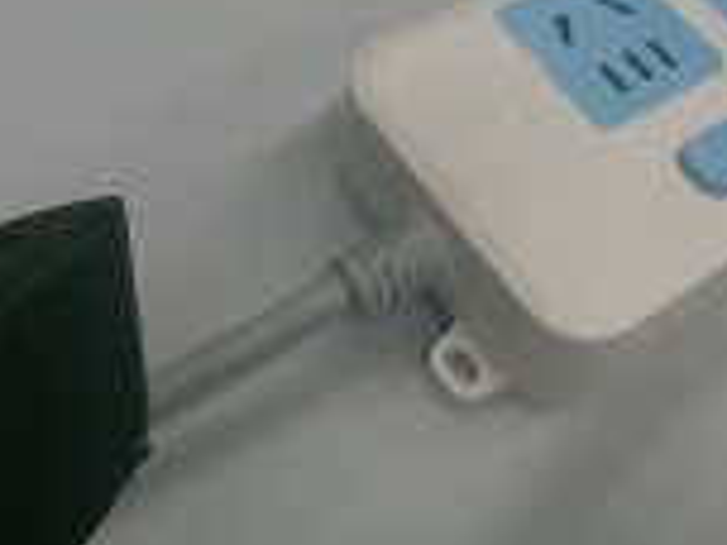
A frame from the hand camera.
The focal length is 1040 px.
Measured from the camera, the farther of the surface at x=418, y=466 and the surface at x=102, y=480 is the surface at x=418, y=466.
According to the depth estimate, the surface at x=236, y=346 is 17.1 centimeters from the camera.
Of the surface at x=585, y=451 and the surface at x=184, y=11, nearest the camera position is the surface at x=585, y=451.
